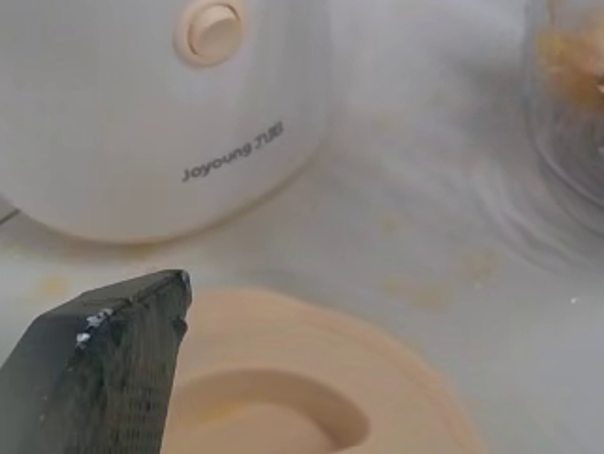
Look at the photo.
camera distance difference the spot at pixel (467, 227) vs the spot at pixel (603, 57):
6.1 cm
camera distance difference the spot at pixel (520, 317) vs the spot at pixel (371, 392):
3.6 cm
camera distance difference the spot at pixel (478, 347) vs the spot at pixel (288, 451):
3.5 cm
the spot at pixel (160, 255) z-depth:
26.2 cm
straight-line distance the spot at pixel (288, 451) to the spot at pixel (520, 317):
9.0 cm
